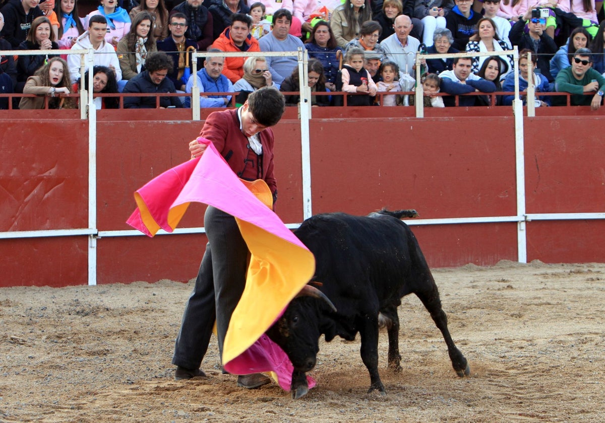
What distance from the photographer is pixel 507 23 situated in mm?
21312

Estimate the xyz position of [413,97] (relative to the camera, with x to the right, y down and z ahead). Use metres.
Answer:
(1.35, -1.39, 18.48)

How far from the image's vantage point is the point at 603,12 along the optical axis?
23.8m

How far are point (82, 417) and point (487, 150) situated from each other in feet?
35.5

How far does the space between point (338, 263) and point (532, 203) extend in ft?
32.3

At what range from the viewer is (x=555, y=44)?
22.3 metres

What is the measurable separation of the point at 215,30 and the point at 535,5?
17.3 feet

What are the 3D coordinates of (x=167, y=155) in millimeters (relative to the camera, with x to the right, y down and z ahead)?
(-1376, -571, 15430)

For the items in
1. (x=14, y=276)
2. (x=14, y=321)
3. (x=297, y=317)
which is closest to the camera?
(x=297, y=317)

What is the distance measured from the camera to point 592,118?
56.6ft

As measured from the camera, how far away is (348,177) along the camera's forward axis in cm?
1633

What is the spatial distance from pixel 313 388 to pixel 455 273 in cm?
849

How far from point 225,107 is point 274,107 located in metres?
9.59

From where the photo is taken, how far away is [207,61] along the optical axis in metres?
16.7

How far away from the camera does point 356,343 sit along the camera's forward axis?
1038 cm

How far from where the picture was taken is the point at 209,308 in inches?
314

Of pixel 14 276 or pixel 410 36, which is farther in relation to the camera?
pixel 410 36

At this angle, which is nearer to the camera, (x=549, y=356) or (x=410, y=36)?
(x=549, y=356)

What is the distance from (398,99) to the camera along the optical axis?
18.3m

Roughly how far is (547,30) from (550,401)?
50.4 ft

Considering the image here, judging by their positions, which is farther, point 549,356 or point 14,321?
point 14,321

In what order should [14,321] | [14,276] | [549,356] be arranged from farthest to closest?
1. [14,276]
2. [14,321]
3. [549,356]

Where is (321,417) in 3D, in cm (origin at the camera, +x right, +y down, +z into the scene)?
(9, 91, 668)
